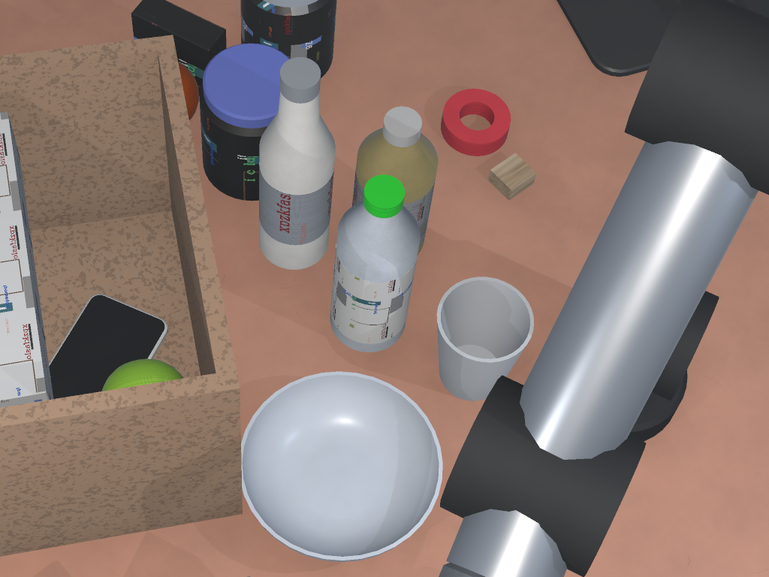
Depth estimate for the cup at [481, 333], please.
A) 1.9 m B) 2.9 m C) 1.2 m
C) 1.2 m
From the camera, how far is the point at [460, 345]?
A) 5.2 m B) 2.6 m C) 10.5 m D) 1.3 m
D) 1.3 m
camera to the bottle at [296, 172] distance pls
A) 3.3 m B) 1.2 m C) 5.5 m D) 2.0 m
B) 1.2 m
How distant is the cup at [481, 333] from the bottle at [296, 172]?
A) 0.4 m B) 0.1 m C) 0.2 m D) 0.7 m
C) 0.2 m
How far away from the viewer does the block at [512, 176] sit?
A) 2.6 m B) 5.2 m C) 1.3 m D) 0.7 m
C) 1.3 m
